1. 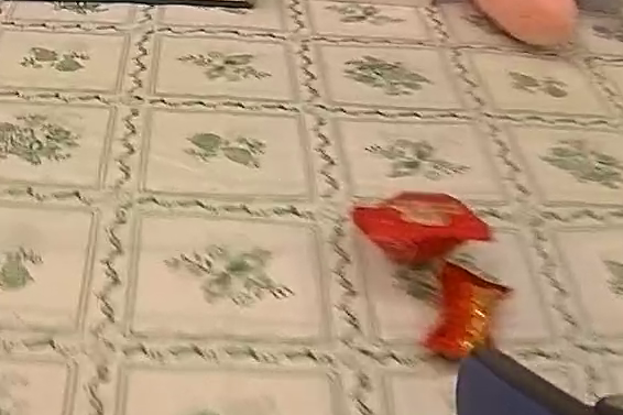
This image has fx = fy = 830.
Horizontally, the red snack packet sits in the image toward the right.
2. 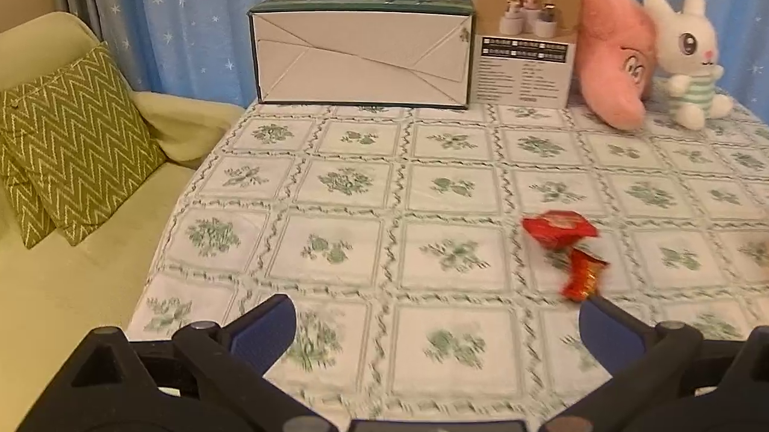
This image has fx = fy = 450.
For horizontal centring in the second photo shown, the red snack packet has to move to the left.
